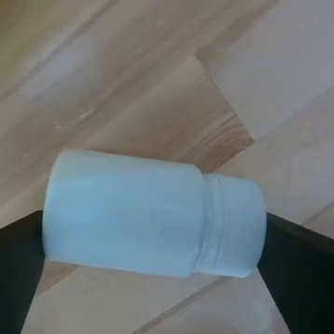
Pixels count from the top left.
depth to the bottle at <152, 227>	3.7 in
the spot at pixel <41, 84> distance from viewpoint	4.5 in
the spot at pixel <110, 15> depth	4.4 in
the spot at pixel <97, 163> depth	3.9 in
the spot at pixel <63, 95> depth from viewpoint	4.6 in
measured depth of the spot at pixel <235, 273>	4.1 in
